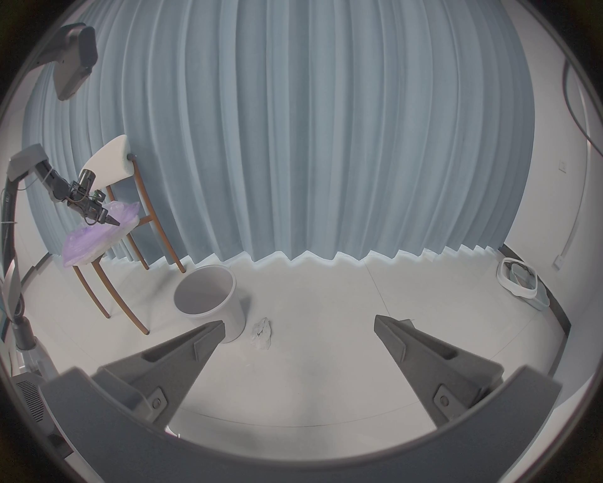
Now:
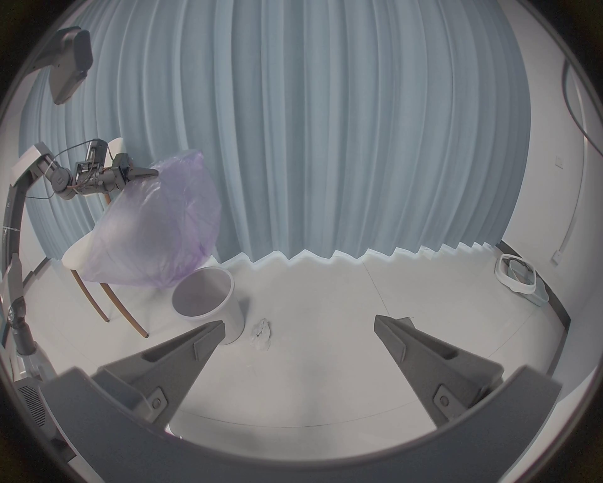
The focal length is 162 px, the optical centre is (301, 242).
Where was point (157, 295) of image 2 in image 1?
[159, 292]
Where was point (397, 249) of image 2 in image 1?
[399, 251]
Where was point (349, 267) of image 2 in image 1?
[351, 268]
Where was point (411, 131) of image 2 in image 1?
[415, 133]
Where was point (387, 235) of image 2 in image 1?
[390, 237]
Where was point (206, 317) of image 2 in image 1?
[207, 315]
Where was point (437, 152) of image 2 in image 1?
[440, 155]
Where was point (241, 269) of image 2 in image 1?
[243, 268]
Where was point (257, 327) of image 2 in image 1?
[258, 326]
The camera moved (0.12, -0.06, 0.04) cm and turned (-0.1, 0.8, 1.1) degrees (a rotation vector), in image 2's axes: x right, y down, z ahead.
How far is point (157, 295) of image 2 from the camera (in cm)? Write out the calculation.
Same point in image 1: (159, 292)
Lens distortion: too large to triangulate
Estimated depth ≈ 69.9 cm
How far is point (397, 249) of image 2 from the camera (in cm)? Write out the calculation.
Same point in image 1: (399, 251)
Lens distortion: too large to triangulate
Estimated depth ≈ 100.1 cm
